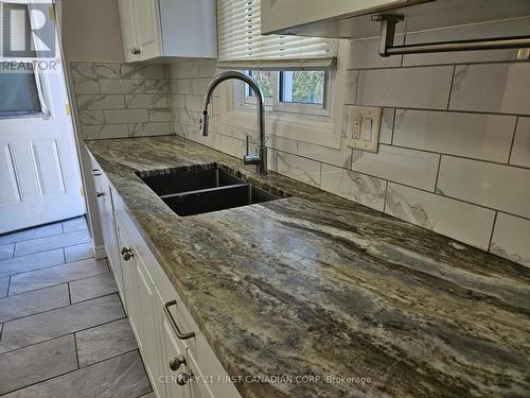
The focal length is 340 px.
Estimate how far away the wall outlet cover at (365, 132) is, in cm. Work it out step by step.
Edge pixels: (363, 105), (363, 151)
True size ≈ 14.0 cm
Size in the image = 151 − 105 = 46 px
Distance from the camera = focal length × true size / size in the image = 340 × 14.0 / 46 = 103.5 cm
